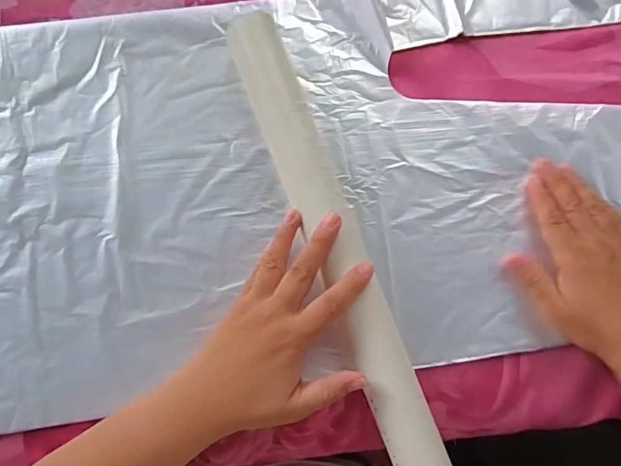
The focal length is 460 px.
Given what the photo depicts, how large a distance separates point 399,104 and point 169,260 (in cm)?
21.8

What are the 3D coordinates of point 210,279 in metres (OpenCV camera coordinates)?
(-0.076, 0.036, 0.359)

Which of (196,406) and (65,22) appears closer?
(196,406)

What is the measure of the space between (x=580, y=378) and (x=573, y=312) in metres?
0.07

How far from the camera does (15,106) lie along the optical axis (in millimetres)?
371

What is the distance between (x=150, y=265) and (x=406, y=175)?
210mm

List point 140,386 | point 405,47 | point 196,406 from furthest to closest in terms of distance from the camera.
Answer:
point 405,47 → point 140,386 → point 196,406

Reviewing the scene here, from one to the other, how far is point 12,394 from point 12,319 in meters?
0.06

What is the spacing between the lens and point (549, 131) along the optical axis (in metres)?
0.37

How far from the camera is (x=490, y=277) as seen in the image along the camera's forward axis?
35.6cm

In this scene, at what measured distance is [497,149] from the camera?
36.8 cm

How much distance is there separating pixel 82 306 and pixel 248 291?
0.13m

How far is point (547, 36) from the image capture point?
0.38 metres

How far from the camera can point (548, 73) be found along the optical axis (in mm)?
377

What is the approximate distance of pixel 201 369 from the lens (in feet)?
1.00

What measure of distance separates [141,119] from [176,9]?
0.294ft

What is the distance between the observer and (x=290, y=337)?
0.30 m

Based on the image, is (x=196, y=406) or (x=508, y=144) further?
(x=508, y=144)

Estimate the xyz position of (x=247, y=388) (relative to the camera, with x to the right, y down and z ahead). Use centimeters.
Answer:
(-4.0, 10.0, 29.5)

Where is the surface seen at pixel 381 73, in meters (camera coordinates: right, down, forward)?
(0.058, -0.128, 0.376)

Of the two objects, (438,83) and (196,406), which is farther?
(438,83)

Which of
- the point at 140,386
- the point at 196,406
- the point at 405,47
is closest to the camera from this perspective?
the point at 196,406

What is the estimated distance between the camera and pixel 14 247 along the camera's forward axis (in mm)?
359
